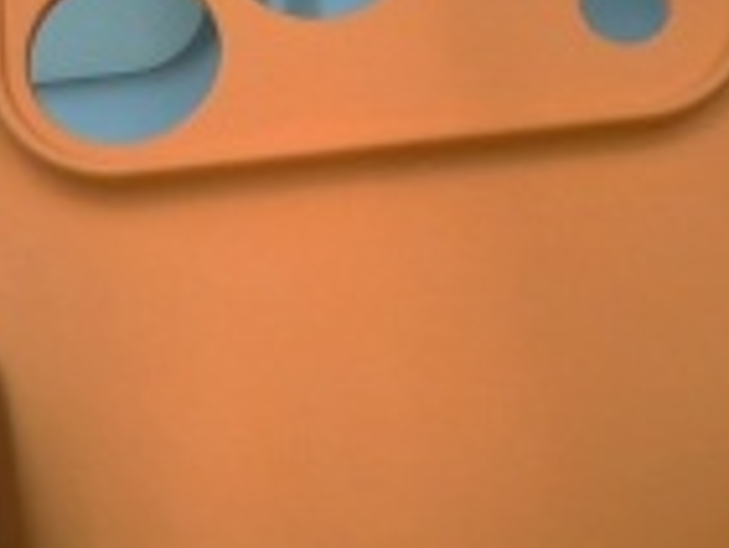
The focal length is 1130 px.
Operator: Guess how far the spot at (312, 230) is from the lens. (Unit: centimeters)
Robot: It's roughly 9.0 cm from the lens.
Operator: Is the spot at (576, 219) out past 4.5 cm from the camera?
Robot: Yep
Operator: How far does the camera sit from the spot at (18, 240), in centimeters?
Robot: Around 8.9 cm.
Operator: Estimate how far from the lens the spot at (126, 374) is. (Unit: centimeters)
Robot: Somewhere near 8.6 cm.
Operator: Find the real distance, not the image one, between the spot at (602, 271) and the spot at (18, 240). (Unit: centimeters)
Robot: It's about 4.6 cm.
